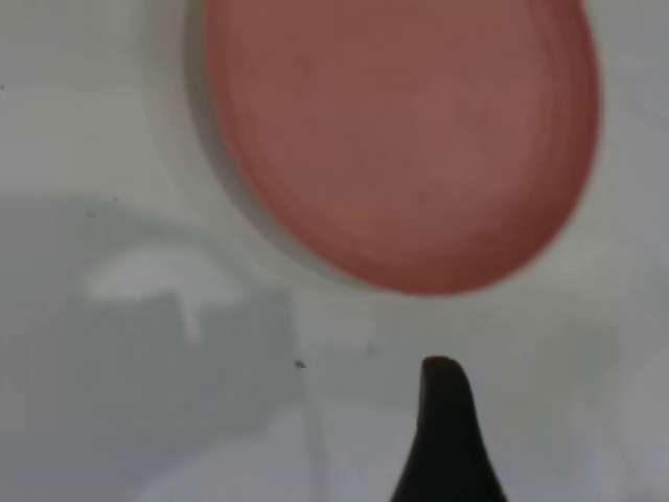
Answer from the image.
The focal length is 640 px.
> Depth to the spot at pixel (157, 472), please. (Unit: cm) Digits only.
25.0
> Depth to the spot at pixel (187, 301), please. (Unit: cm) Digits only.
25.5
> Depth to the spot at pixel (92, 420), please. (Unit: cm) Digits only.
24.0
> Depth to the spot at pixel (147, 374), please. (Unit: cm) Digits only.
24.9
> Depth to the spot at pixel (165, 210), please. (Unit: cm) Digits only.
25.2
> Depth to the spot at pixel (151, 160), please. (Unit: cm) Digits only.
24.9
